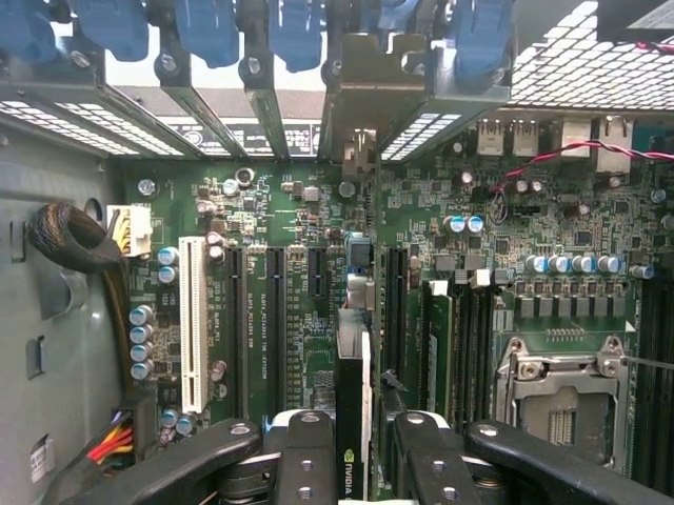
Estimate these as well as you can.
[request] Which object, the point at (437, 249) or the gpu near (353, 422), has more distance to the camera?
[reply] The point at (437, 249)
[request] Depth order question: does the point at (273, 356) come after the point at (65, 34) going away from the camera?
[reply] Yes
[request] distance from camera to the point at (83, 285)?
[reply] Approx. 17.5 cm
